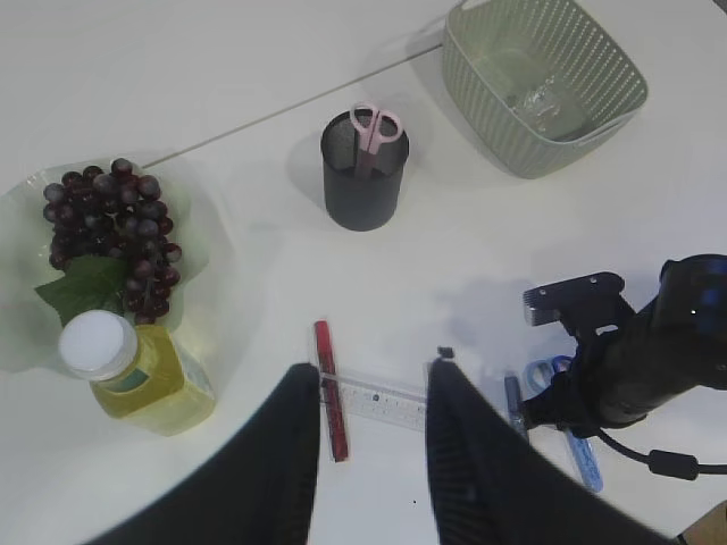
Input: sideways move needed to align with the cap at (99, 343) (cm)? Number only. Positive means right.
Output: -16.1
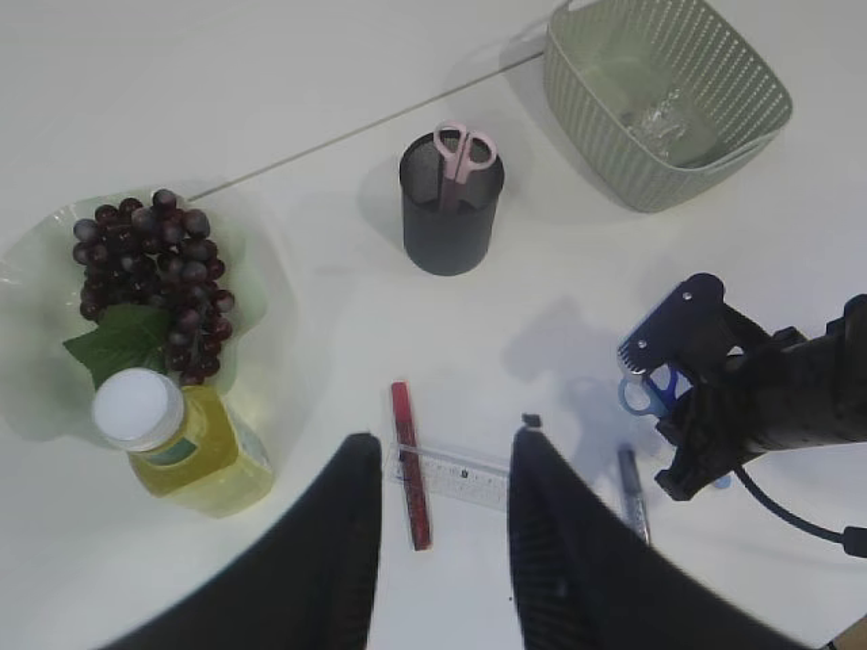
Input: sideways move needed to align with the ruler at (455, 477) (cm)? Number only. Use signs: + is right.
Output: +1.2
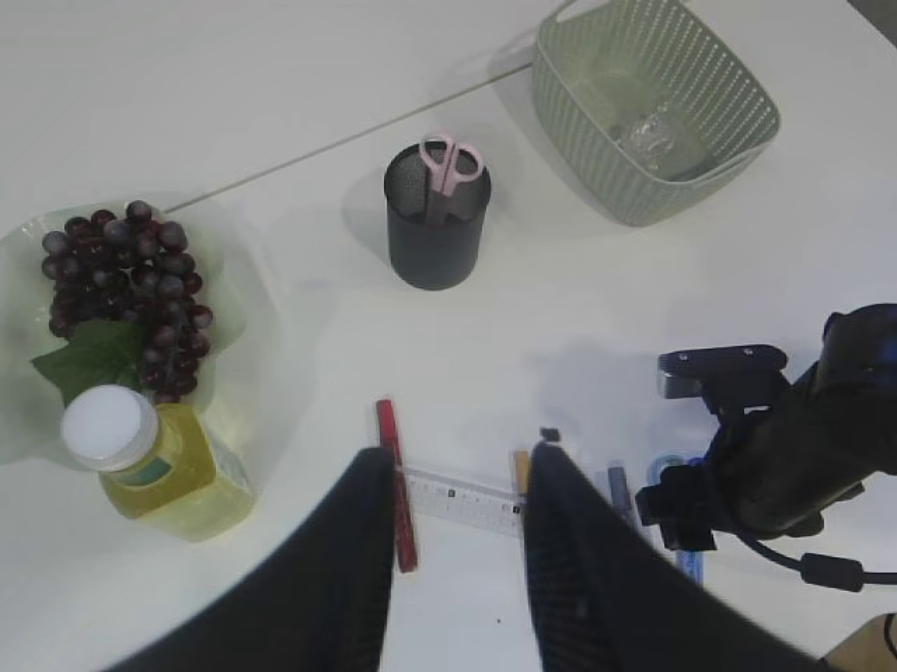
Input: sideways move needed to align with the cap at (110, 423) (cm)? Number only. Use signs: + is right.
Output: -16.9
